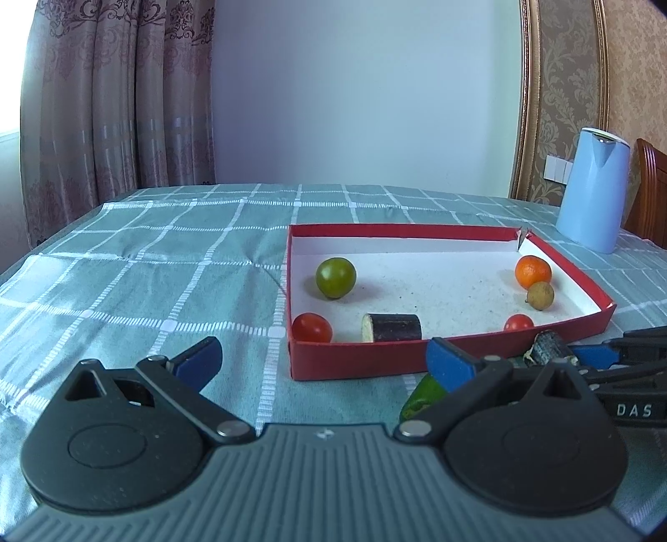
Prompt: The small brown fruit seen at <540, 294> or the shallow red cardboard box seen at <448, 275>: which one is farther away from the camera?
Response: the shallow red cardboard box

Prompt: How wide is the green round fruit seen at <337, 273>, so I know how far to open the claw?
Response: about 3.5 cm

Prompt: What depth would a depth sensor at the camera report for the green round fruit seen at <337, 273>?
Response: about 25.6 cm

